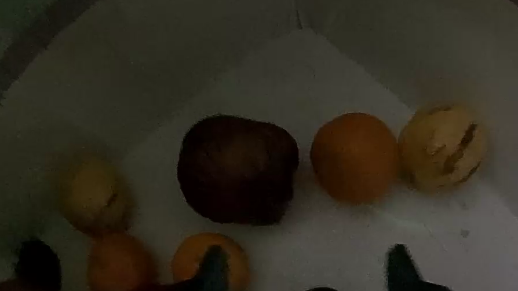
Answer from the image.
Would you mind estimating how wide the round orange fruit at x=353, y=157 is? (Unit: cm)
4.0
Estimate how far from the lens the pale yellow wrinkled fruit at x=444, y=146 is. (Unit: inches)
6.0
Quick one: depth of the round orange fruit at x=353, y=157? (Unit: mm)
151
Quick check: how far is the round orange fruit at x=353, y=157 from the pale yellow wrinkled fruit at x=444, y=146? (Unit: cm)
4.3
